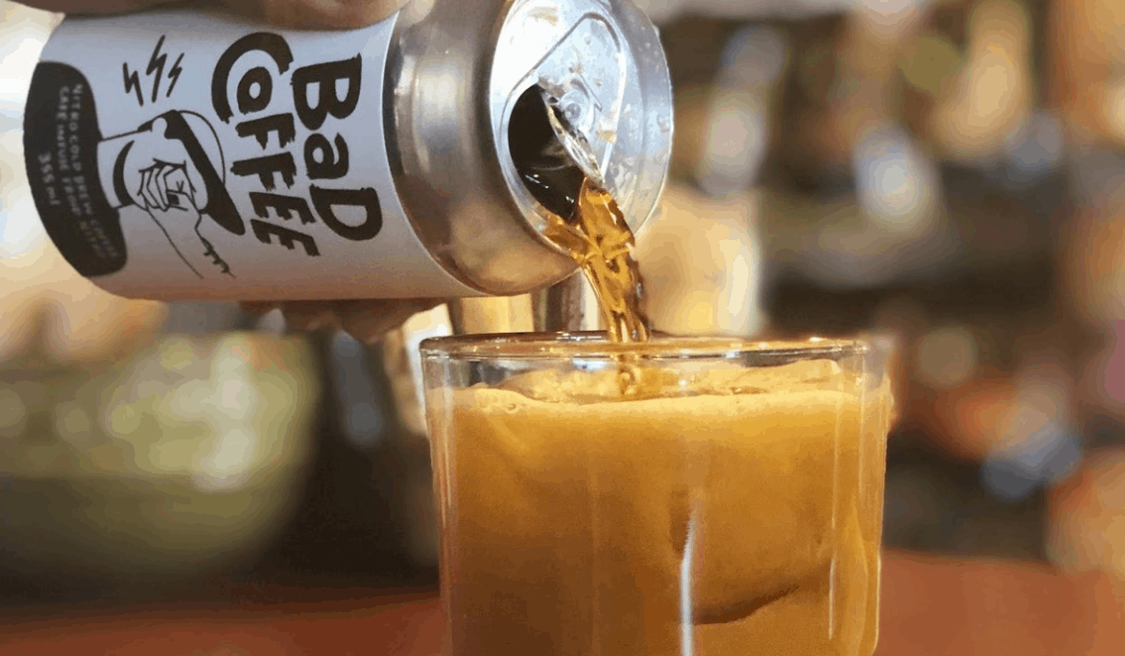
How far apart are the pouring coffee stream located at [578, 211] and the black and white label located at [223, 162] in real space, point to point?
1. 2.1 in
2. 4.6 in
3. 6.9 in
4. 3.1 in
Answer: 4.
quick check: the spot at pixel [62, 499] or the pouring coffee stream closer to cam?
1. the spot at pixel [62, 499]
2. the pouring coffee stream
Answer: 2.
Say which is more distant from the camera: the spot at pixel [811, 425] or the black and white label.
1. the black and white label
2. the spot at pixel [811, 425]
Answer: 1.
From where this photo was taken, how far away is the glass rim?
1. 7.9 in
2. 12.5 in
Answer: 2.
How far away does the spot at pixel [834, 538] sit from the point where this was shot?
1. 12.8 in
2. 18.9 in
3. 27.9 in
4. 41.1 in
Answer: 1.
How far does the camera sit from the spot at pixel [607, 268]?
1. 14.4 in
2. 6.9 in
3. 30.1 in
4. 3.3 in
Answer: 1.
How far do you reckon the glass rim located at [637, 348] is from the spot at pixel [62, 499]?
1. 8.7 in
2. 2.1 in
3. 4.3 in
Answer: 1.
